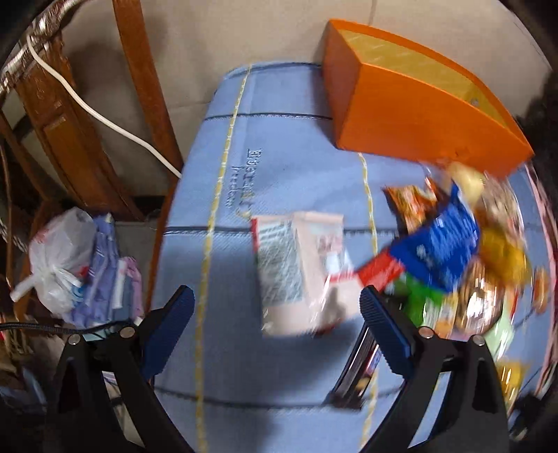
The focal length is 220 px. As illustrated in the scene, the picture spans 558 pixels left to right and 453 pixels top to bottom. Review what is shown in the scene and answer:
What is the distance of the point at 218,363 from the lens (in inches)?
6.30

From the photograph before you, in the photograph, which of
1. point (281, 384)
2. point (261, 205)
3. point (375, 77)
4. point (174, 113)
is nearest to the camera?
point (375, 77)

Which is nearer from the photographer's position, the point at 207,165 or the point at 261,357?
the point at 261,357

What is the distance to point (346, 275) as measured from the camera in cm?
17.5

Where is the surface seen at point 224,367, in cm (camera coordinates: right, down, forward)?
(-4.5, 12.4, 15.9)

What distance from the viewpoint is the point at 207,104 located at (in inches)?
15.49

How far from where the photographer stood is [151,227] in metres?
0.463

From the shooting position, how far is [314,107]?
0.270 m

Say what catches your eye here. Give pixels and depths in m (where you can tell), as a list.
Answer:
- pale pink-and-white packet [296,268]: 0.175 m
- white cable [103,118]
- white plastic bag [59,265]
- orange box [418,105]: 0.140 m

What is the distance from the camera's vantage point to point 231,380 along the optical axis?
15.4cm

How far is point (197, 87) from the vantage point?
350mm

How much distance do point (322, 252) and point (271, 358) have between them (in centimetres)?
10.5

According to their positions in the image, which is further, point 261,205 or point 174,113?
point 174,113

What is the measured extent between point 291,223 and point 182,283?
118mm

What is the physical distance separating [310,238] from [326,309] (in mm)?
64

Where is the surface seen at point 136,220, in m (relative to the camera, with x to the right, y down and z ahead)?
(-0.354, -0.023, 0.466)

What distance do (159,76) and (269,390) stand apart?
53.8 cm

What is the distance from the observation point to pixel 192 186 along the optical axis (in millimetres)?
226
